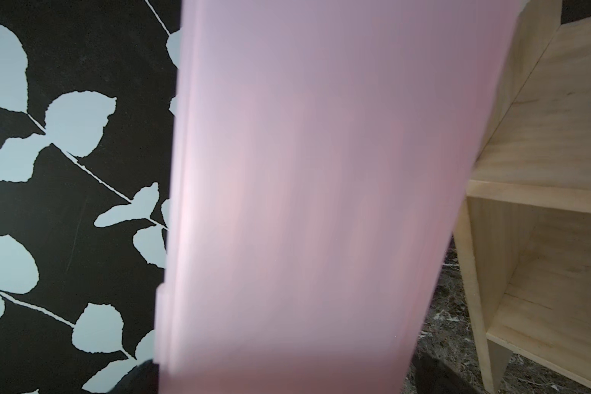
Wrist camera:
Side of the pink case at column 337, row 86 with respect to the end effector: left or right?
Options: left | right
right
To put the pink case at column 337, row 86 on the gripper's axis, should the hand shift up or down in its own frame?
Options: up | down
up
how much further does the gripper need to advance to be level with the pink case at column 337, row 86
0.2 in.
